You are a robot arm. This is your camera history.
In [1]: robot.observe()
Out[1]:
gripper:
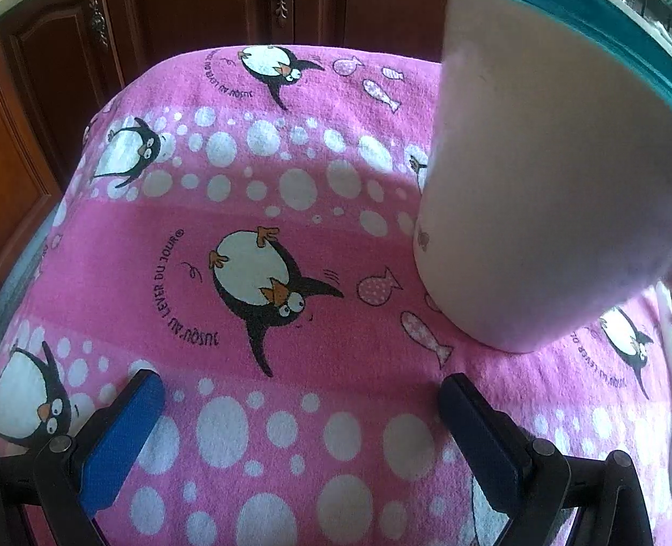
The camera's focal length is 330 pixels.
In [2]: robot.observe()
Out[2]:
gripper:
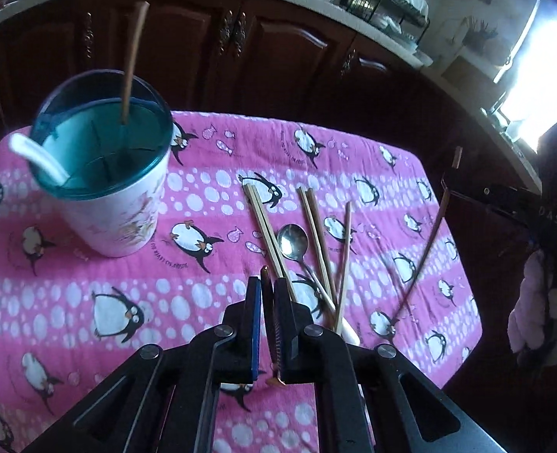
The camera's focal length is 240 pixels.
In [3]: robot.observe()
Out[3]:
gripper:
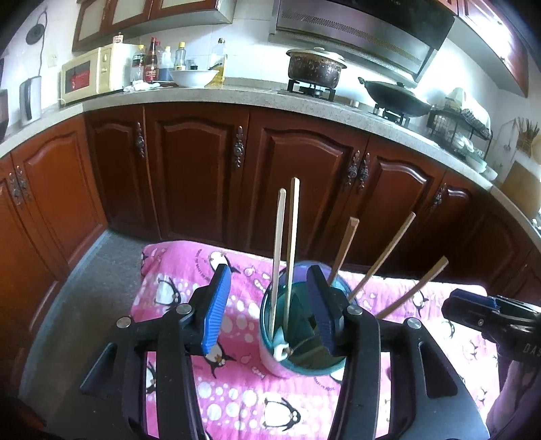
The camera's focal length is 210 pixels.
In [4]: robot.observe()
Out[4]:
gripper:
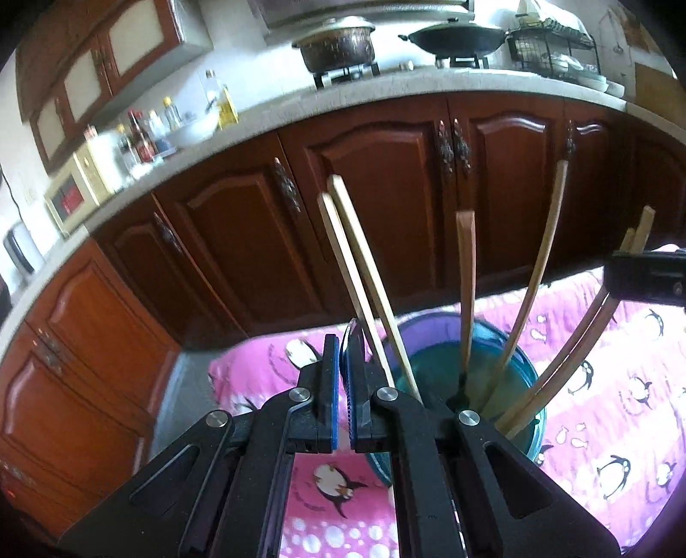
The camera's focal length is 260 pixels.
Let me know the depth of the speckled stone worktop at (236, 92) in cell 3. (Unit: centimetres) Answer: about 54 cm
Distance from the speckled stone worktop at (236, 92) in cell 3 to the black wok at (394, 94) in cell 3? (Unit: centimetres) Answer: about 64 cm
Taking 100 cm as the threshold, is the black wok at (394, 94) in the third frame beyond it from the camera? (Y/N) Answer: N
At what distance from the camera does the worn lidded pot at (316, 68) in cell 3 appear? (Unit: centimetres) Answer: about 60 cm
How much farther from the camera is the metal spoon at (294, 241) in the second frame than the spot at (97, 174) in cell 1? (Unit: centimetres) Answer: 13 cm
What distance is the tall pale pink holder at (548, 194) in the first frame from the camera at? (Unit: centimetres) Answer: about 6 cm
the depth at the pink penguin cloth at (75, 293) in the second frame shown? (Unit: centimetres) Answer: about 16 cm
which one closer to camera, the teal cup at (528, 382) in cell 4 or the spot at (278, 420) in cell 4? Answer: the spot at (278, 420) in cell 4
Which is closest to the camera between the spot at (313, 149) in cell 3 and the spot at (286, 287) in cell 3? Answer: the spot at (286, 287) in cell 3
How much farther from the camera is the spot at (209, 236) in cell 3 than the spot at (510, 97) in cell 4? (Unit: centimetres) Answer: 49 cm
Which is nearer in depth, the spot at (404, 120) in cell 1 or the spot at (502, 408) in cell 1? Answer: the spot at (502, 408) in cell 1
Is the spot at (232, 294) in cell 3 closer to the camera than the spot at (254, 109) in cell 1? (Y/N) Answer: N
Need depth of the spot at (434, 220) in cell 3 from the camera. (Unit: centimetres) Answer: about 74 cm
